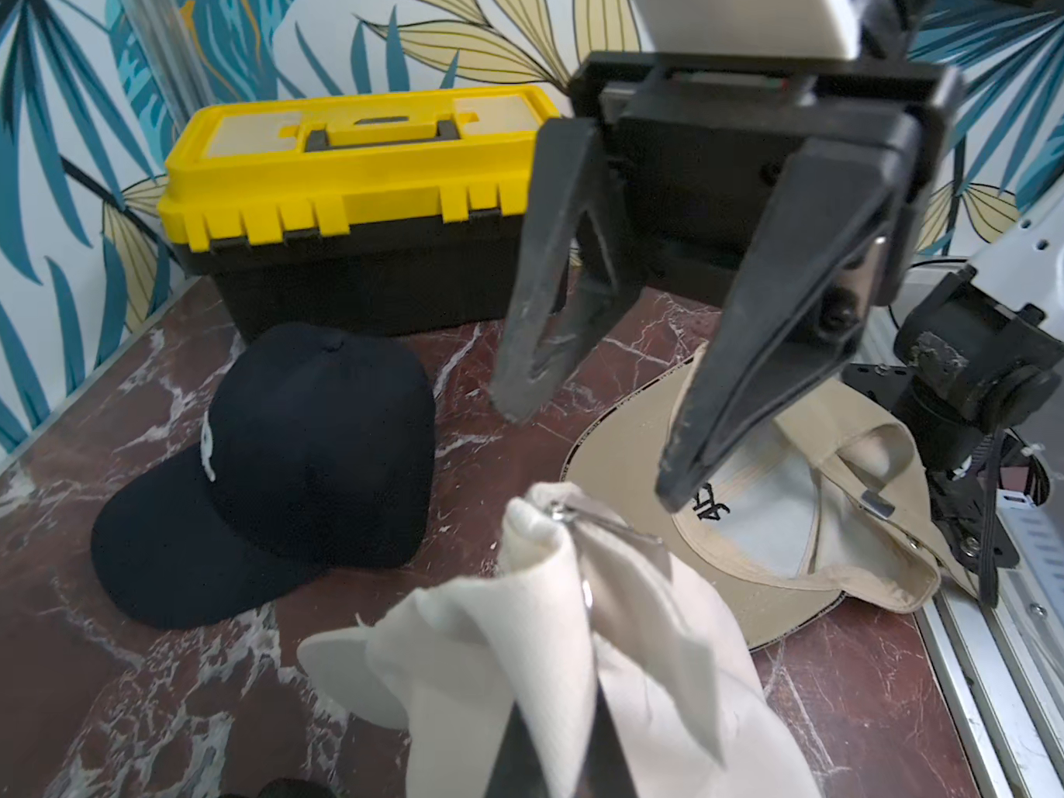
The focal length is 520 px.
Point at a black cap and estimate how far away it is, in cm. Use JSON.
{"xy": [298, 493], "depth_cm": 33.2}
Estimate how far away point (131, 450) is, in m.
0.441
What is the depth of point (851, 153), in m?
0.110
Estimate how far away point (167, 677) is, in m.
0.322
